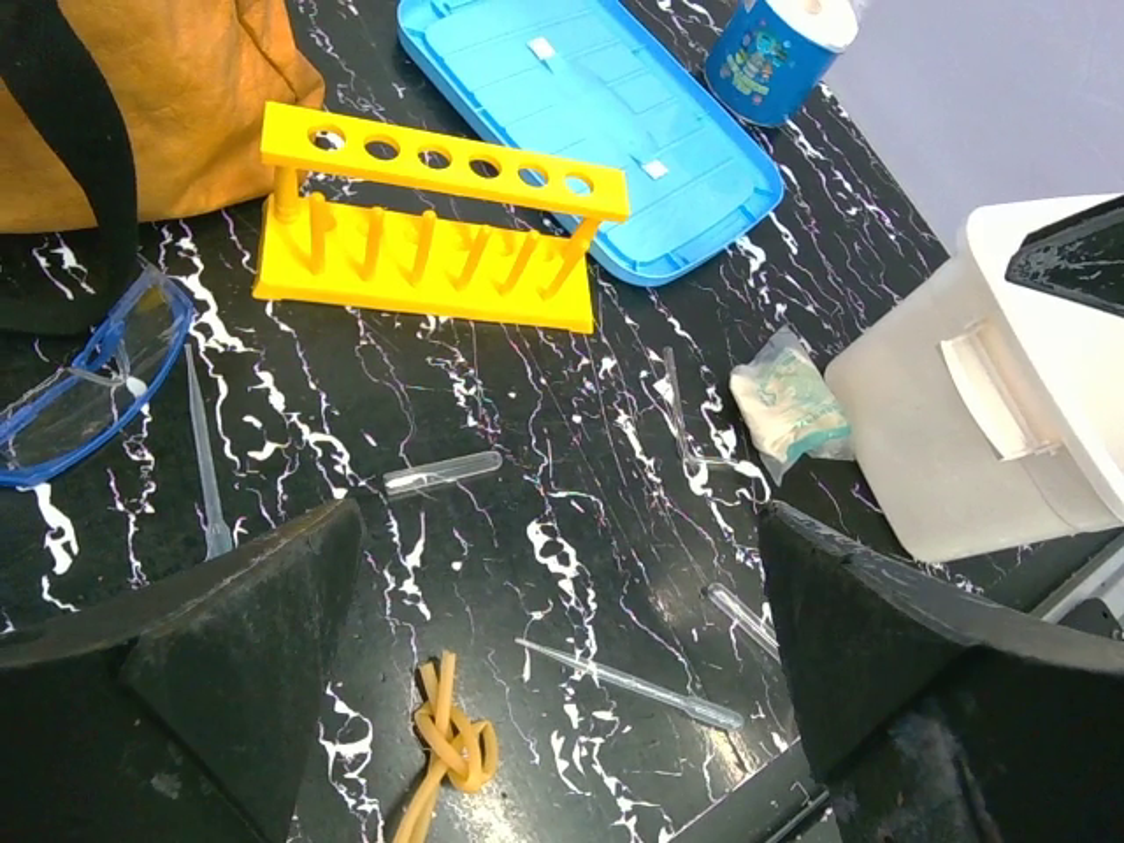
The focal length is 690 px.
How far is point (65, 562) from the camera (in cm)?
34.7
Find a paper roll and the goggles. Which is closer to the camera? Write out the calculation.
Paper roll: pixel (773, 53), depth ≈ 63.5 cm
Goggles: pixel (88, 376), depth ≈ 35.3 cm
Depths: 35.3 < 63.5
Closer to the camera: goggles
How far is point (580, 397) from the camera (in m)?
0.494
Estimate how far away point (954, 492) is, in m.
0.482
